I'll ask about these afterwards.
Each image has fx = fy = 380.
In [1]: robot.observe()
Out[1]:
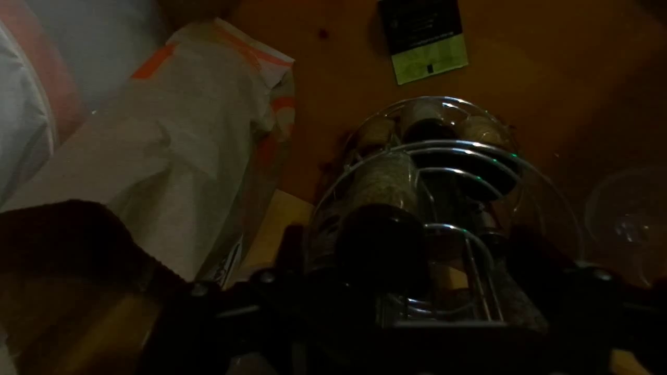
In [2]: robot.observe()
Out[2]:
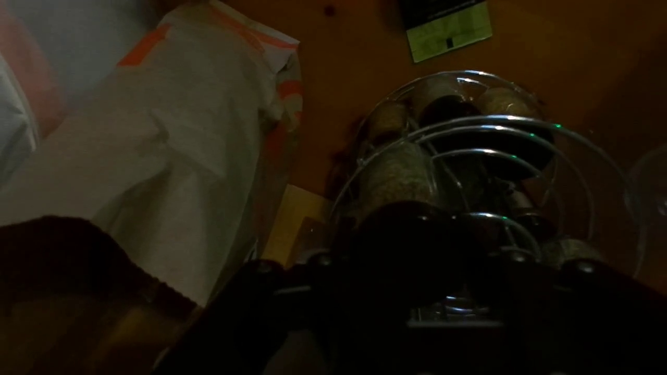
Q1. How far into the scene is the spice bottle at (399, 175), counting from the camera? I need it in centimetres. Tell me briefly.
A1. I'd say 18.6 cm.

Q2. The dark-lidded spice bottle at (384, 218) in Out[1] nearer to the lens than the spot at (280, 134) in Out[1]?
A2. yep

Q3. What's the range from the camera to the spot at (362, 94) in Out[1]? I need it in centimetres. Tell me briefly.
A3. I'd say 38.0 cm.

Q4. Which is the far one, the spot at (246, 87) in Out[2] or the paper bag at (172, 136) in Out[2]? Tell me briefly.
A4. The spot at (246, 87) in Out[2] is the farther one.

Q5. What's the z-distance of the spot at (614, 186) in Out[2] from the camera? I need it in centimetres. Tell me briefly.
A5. Close to 36.3 cm.

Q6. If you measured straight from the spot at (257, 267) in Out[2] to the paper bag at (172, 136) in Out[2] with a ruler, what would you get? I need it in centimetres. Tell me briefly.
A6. Roughly 6.6 cm in a straight line.

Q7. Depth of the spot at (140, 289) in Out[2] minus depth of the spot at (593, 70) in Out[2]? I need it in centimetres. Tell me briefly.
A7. Close to -4.4 cm.

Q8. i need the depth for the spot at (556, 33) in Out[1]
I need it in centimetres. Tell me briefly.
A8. 33.2 cm or so.

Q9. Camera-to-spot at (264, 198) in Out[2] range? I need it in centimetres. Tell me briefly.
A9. Its depth is about 23.1 cm.

